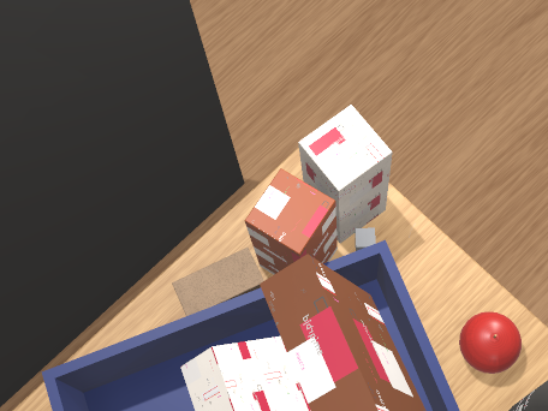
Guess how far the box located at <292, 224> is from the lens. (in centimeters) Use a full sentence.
From the look of it, the box located at <292, 224> is 98.4cm from the camera.
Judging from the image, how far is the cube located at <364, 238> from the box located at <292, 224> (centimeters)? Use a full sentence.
The distance of the cube located at <364, 238> from the box located at <292, 224> is about 18.3cm.
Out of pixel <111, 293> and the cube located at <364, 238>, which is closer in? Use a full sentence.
Between pixel <111, 293> and the cube located at <364, 238>, the one more in the foreground is the cube located at <364, 238>.
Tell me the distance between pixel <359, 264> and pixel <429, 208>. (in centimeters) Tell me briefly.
Pixel <429, 208> lies at a distance from pixel <359, 264> of about 99.0cm.
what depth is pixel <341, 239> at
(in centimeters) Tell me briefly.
The depth of pixel <341, 239> is 115.5cm.
